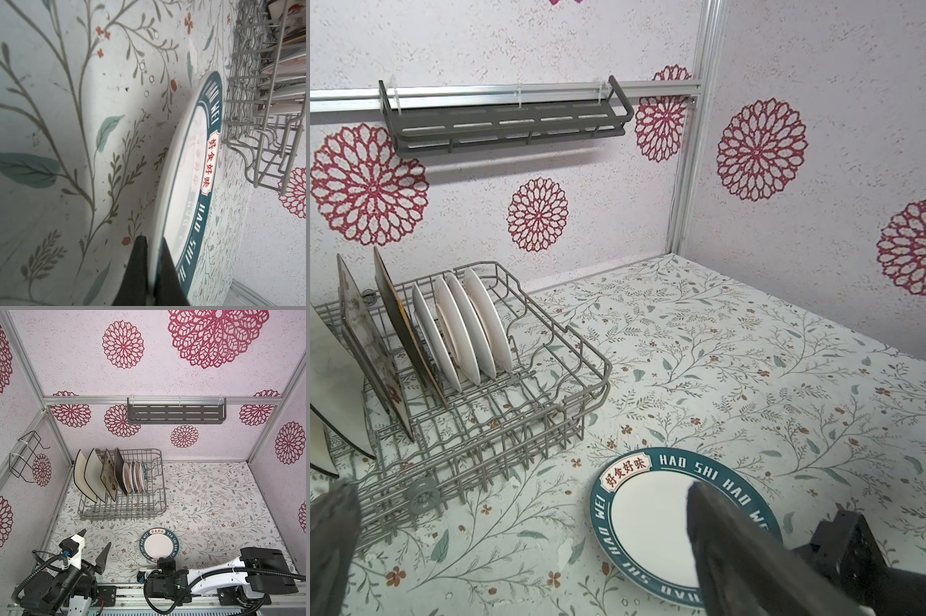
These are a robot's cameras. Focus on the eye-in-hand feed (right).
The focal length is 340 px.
From the camera's point of view, which is nearer: the plate seen at (646, 517) or the spot at pixel (867, 128)?
(A) the spot at pixel (867, 128) (B) the plate seen at (646, 517)
B

What depth would a depth sensor at the camera report for the spot at pixel (387, 513)?
(A) 0.659 m (B) 1.265 m (C) 0.179 m (D) 0.343 m
D

Give the depth of the spot at pixel (343, 256) relative to the camera.
(A) 0.156 m (B) 0.296 m (C) 0.563 m (D) 1.072 m
C

